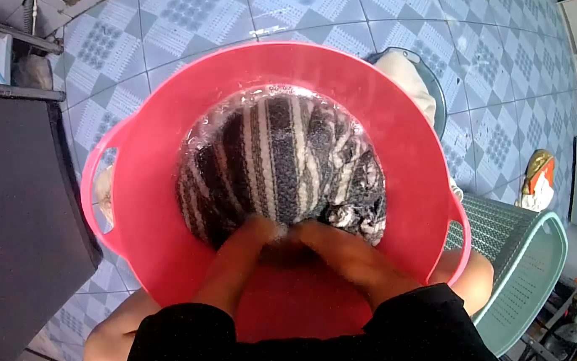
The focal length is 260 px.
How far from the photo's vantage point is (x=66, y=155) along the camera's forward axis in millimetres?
540

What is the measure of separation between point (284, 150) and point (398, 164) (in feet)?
0.71

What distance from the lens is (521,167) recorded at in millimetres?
721

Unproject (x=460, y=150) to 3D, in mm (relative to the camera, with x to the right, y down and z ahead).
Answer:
(537, -87, 675)

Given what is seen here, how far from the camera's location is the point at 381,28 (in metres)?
0.58

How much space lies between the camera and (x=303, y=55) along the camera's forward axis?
52.8cm

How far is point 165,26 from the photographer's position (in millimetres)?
534

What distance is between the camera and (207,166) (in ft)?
1.41

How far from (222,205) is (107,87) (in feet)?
1.61

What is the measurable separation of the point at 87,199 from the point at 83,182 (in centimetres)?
1.9

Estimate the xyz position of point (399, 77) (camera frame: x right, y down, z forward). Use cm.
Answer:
(22.0, -20.1, 44.9)

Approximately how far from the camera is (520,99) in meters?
0.67

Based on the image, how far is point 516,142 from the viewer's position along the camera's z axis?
0.70 m

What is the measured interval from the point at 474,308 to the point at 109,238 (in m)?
0.52

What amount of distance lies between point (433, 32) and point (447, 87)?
0.17m

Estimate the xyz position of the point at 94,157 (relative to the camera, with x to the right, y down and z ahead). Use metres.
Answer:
(-0.206, -0.022, 0.218)

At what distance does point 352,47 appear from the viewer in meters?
0.59

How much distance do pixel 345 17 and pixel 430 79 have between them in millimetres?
273
